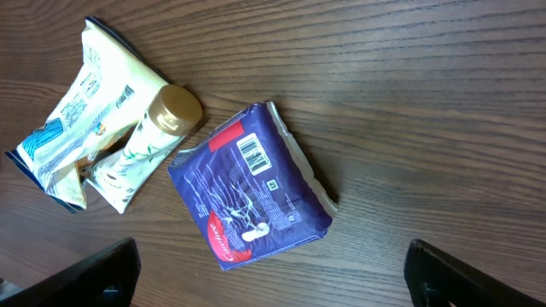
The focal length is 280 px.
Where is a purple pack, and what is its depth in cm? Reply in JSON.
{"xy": [258, 201], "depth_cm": 24.0}
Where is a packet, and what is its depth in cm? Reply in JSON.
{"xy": [103, 105], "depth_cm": 31.3}
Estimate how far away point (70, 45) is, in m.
0.355
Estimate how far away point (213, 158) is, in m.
0.244
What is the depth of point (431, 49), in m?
0.217
